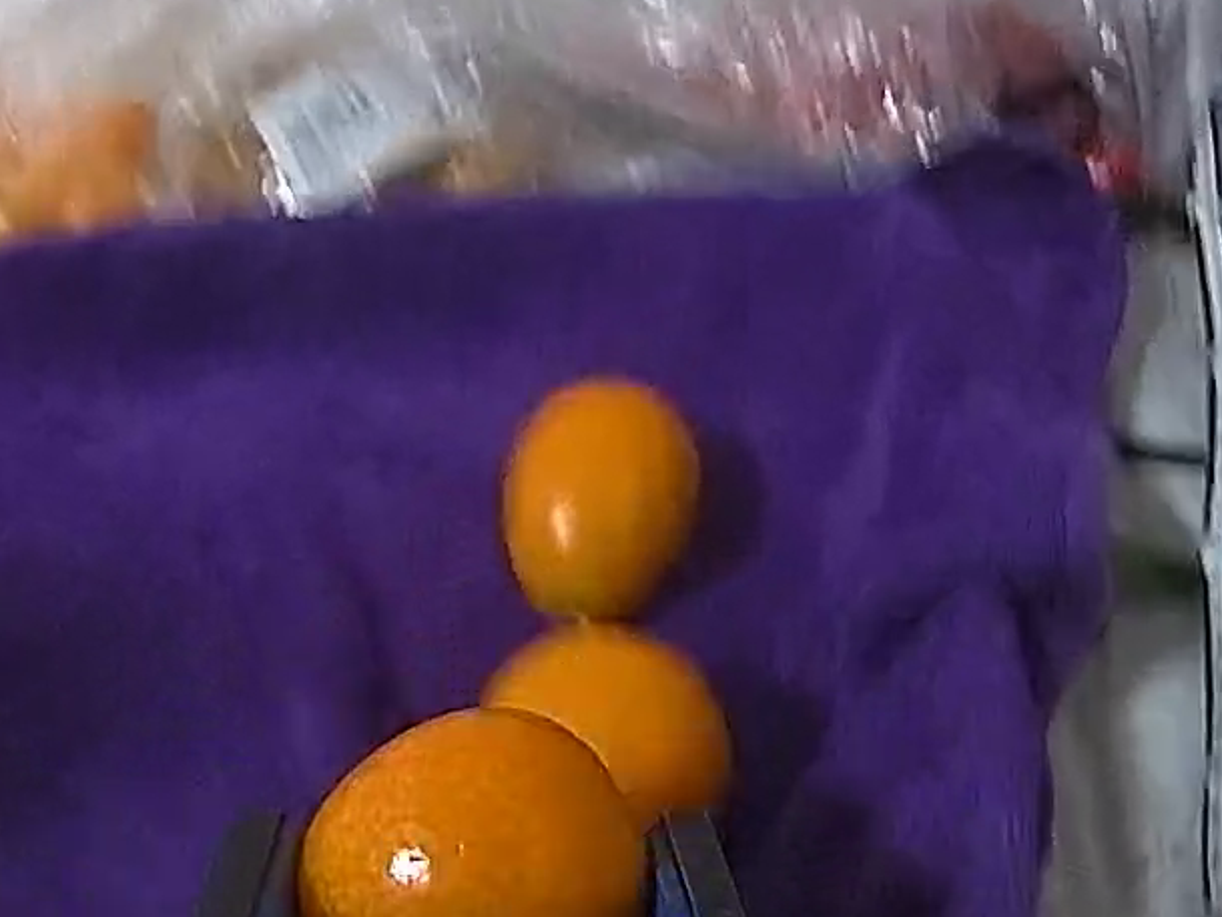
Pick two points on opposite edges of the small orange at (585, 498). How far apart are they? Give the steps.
Real size ~ 3.2 cm
Edge pixels: (502, 495), (697, 503)
Size in the image = sqrt((697 - 502)**2 + (503 - 495)**2) = 195 px
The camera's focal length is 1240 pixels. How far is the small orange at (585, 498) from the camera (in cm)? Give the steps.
Distance = focal length * real size / size in the image = 1240 * 3.2 / 195 = 20.3 cm
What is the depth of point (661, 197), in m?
0.242
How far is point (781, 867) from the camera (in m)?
0.153
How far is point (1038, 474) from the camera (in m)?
0.152
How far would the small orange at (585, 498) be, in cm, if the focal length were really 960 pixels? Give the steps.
Distance = focal length * real size / size in the image = 960 * 3.2 / 195 = 15.8 cm
